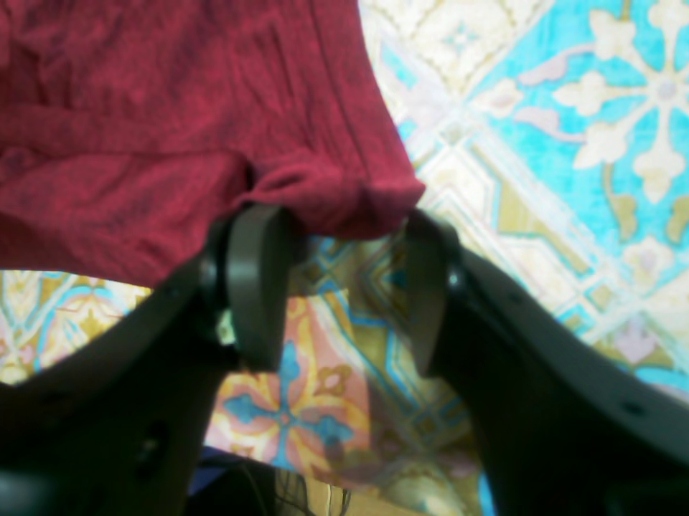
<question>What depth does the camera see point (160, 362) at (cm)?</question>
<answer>Approximately 7.0 cm.</answer>
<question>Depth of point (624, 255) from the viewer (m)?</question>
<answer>Approximately 0.126 m.</answer>
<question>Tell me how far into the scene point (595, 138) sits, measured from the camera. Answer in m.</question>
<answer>Approximately 0.128 m.</answer>
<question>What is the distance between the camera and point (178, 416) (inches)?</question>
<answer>Approximately 3.0 in.</answer>
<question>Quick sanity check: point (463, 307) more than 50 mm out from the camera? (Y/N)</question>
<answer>Y.</answer>
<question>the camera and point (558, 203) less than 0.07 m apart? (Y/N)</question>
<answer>N.</answer>
